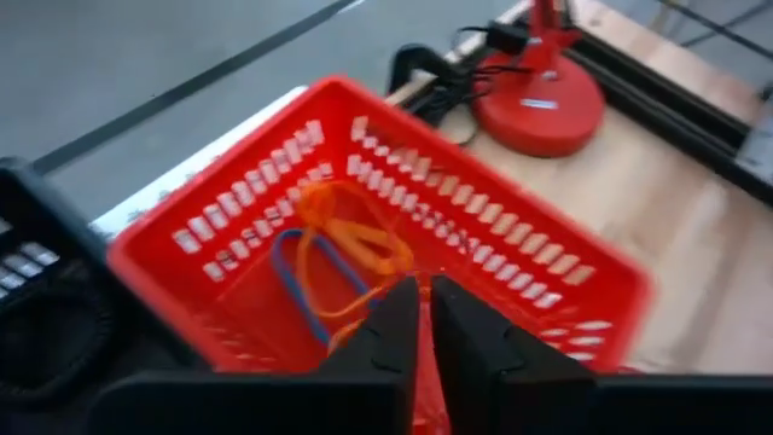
In which lateral direction, left or right, does the black basket located at (47, 278) sit relative to the gripper?
left
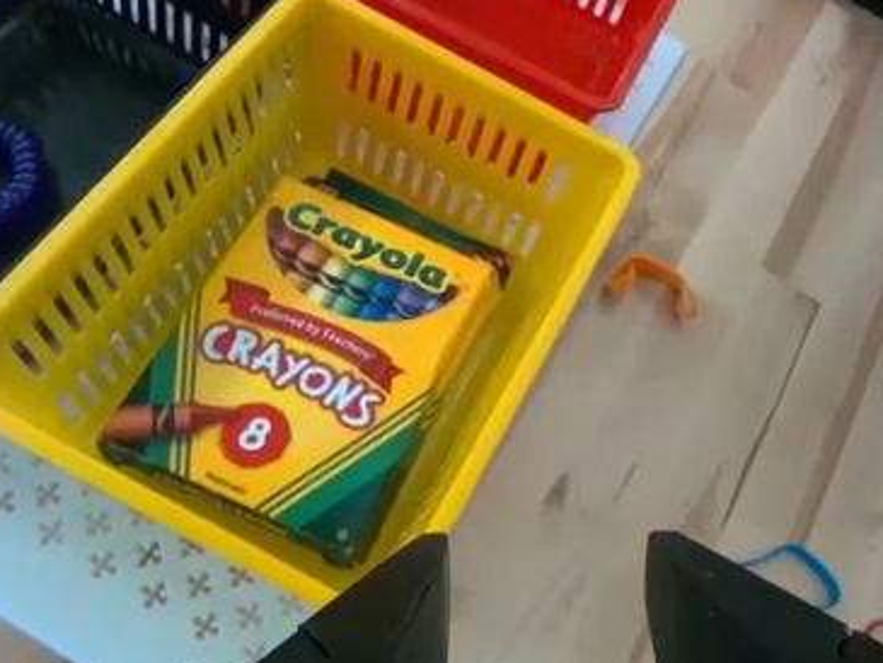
In which lateral direction, left or right, does the yellow basket located at (286, 298) sit relative to the gripper?
left
